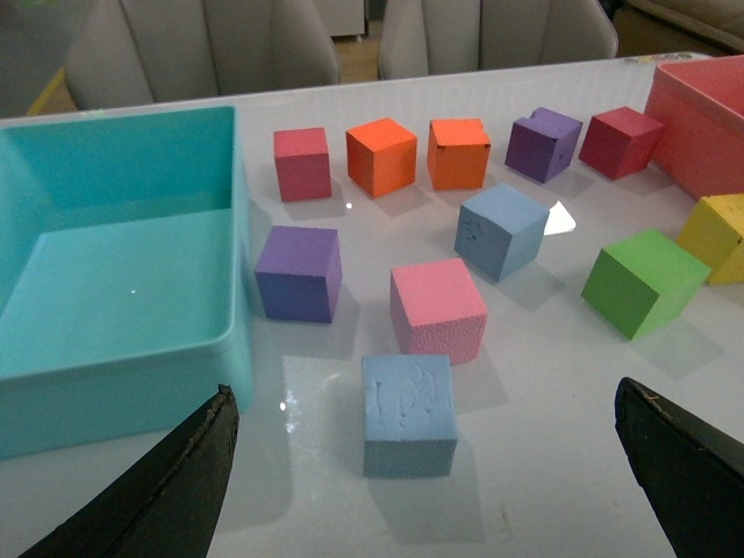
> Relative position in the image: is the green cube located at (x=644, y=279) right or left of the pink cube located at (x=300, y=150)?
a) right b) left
a
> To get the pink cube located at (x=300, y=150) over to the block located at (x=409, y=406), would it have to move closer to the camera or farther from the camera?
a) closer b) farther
a
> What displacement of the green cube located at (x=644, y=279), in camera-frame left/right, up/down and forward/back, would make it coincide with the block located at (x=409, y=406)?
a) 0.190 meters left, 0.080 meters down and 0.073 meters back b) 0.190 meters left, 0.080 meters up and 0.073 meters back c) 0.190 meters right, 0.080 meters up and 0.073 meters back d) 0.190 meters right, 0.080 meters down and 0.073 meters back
a
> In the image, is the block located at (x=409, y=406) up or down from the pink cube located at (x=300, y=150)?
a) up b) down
b
